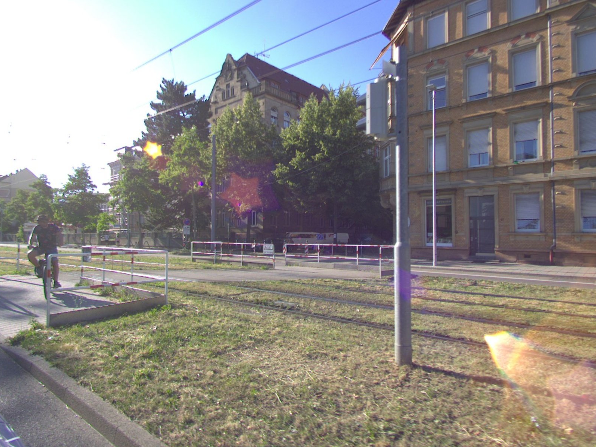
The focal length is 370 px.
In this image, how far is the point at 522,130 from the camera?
20210 mm

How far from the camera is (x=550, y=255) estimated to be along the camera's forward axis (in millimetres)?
19135

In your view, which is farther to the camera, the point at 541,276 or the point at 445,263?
the point at 445,263

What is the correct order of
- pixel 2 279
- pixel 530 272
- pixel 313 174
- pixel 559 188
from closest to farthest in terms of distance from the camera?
pixel 2 279
pixel 530 272
pixel 559 188
pixel 313 174

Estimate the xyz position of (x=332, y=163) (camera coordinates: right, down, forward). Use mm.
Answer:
(2355, -4110, 26280)

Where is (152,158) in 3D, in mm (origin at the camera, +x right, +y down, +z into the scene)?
(-17309, -7483, 43276)

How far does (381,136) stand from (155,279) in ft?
29.4

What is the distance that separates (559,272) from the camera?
15740mm

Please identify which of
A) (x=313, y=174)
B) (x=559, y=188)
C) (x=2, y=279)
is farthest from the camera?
(x=313, y=174)

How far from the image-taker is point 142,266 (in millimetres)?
16091

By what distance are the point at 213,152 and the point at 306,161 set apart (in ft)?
28.7

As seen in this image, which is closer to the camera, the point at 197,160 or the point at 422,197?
the point at 422,197

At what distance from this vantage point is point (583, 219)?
60.5 feet

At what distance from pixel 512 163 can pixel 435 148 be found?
4308 mm

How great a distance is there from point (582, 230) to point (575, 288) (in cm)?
1056

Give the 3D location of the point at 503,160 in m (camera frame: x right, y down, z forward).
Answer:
(10.93, -3.30, 20.55)

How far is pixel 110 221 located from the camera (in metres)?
60.5

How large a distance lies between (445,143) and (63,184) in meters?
45.0

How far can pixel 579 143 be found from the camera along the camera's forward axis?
18.5m

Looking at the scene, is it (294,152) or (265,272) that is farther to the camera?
(294,152)

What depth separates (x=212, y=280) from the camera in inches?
430

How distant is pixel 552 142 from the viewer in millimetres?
19079

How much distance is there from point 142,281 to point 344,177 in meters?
18.7
